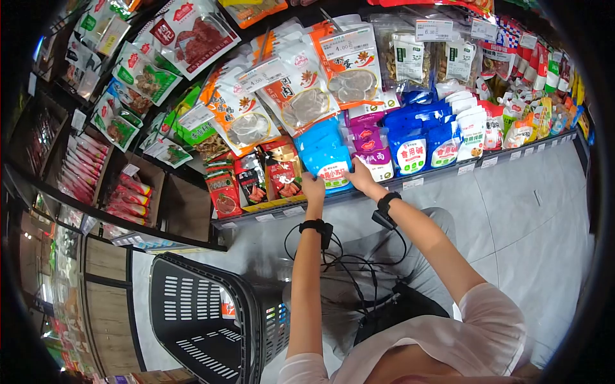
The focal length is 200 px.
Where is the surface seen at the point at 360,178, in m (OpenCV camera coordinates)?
(0.155, -0.029, 0.496)

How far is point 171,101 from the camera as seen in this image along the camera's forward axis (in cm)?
52.5

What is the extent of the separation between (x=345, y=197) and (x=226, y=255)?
662mm

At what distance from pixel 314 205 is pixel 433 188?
55.3cm

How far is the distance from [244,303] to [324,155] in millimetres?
445

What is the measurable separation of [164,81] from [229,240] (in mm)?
800

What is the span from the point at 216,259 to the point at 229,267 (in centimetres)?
11.1

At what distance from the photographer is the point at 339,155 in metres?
0.555

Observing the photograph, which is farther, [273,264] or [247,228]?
[247,228]

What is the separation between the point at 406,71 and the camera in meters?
0.352

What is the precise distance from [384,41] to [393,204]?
0.381m

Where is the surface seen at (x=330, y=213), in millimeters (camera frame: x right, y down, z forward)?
(122, 94, 792)

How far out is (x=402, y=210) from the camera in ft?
1.271

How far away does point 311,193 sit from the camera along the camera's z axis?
50.8cm

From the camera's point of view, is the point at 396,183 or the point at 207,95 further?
the point at 396,183

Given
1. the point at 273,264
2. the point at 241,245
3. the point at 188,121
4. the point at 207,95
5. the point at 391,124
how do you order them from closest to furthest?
the point at 188,121, the point at 207,95, the point at 391,124, the point at 273,264, the point at 241,245

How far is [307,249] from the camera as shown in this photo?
40.7cm

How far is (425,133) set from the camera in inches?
19.02

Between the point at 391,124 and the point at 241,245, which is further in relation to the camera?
the point at 241,245

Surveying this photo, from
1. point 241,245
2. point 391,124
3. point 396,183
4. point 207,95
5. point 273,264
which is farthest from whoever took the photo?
point 241,245

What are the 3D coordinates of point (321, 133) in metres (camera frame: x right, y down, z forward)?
(0.071, -0.196, 0.661)

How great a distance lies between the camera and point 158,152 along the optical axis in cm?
41.4

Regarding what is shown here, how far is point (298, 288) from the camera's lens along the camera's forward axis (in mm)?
345
